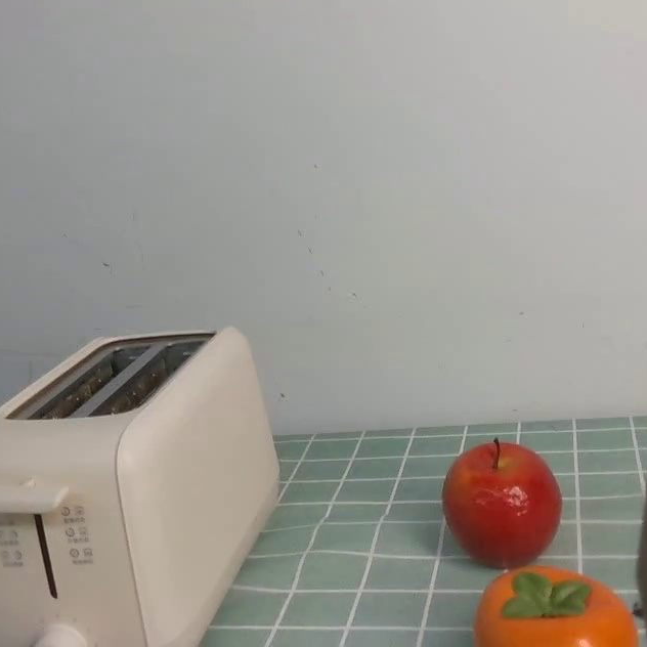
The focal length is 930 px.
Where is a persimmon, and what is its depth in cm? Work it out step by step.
Location: (548, 607)
Edges: (478, 606), (626, 606)
Span in the image = 626 - 478 = 148 px
Real span: about 7.7 cm
Distance = focal length * real span / span in the image = 930 * 7.7 / 148 = 48.4 cm
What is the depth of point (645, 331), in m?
0.783
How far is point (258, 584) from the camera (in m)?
0.660
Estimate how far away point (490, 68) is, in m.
0.731
